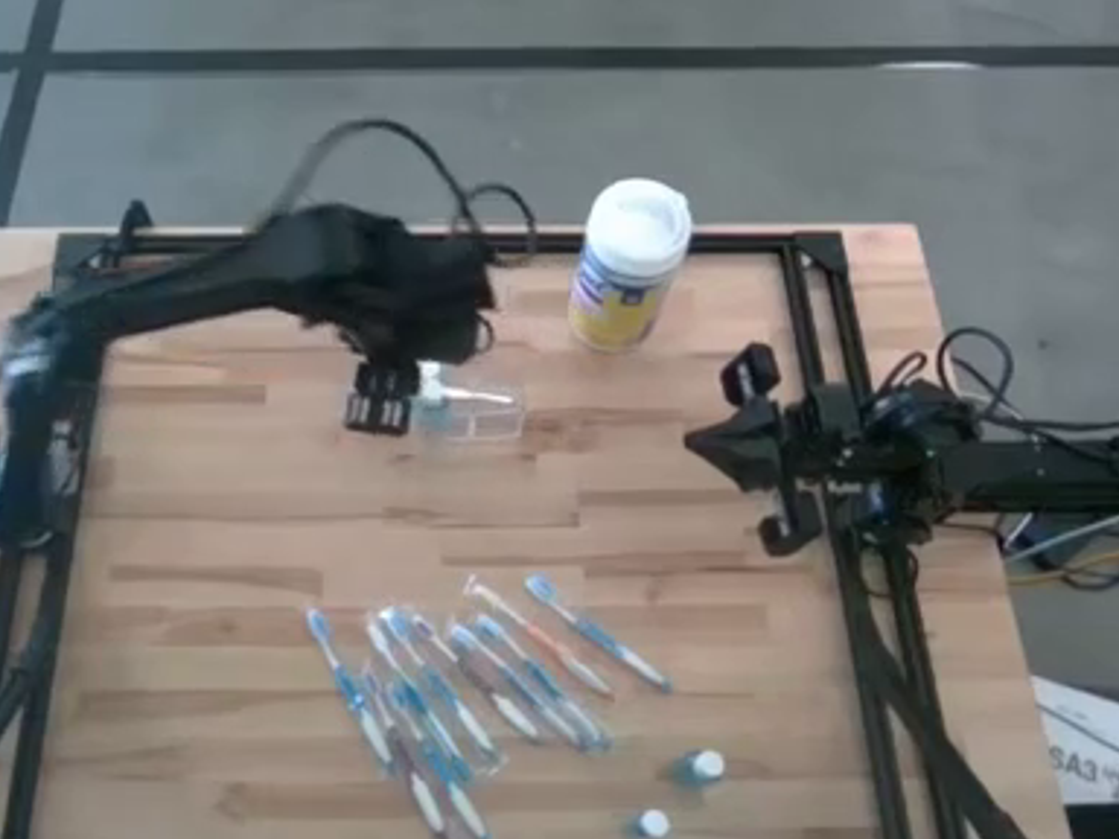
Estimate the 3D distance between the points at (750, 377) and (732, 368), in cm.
2.1
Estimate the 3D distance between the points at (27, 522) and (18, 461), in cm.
11.4
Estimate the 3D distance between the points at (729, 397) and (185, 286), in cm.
51.8
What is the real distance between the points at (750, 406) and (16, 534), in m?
0.723
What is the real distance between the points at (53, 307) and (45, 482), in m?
0.318
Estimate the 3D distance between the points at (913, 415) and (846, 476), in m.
0.093
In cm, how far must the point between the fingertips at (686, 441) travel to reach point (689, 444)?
0.5
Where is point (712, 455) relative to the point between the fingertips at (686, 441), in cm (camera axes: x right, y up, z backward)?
2.4, -1.3, -0.4
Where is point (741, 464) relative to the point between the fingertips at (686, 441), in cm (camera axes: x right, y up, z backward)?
5.4, -2.2, -1.6
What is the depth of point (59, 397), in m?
0.701
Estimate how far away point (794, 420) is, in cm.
81.8
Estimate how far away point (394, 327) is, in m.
0.761
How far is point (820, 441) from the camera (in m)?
0.779
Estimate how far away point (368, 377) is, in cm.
84.8
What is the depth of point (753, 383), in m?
0.861
